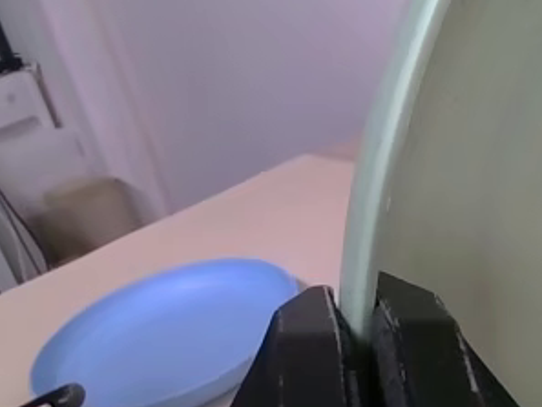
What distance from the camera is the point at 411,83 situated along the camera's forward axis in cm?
7.4

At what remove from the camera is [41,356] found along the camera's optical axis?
0.52 m

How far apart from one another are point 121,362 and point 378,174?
1.521ft

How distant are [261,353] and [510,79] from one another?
0.06 metres

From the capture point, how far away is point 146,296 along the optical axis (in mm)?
583

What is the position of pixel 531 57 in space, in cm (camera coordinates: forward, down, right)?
(10.8, -2.2, 3.9)

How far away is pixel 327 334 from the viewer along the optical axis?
0.243 feet

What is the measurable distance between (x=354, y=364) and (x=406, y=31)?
3.6 cm

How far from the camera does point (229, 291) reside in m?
0.56

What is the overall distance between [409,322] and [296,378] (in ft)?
0.05

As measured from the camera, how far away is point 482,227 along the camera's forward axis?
11.0 centimetres

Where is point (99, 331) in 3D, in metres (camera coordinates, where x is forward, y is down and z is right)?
(0.562, 0.100, -0.135)

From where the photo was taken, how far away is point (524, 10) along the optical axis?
10.4 centimetres

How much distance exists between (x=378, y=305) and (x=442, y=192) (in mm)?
30

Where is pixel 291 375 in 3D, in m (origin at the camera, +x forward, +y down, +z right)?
(0.069, 0.017, 0.002)

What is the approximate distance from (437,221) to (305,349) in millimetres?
40

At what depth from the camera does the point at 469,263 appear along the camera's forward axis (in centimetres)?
10.9

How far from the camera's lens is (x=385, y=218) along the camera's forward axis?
3.12 inches
